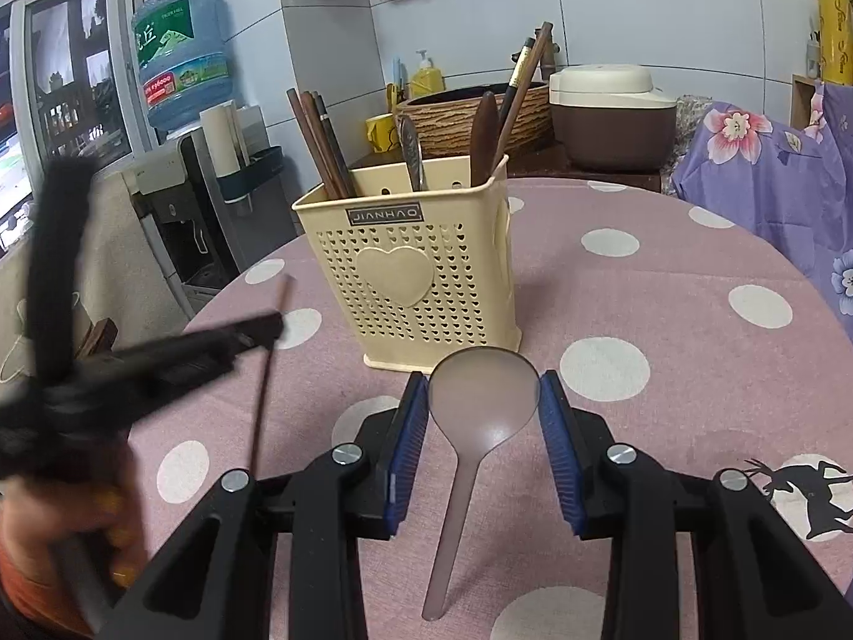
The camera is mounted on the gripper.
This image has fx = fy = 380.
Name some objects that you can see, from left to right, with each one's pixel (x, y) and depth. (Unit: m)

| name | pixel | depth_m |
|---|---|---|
| brown chopstick | [287, 282] | 0.485 |
| yellow mug | [382, 133] | 1.045 |
| cream plastic utensil basket | [419, 278] | 0.252 |
| brown wicker basket | [443, 122] | 0.722 |
| metal spoon | [480, 398] | 0.127 |
| brown chopstick | [533, 58] | 0.230 |
| brown rice cooker | [606, 118] | 0.571 |

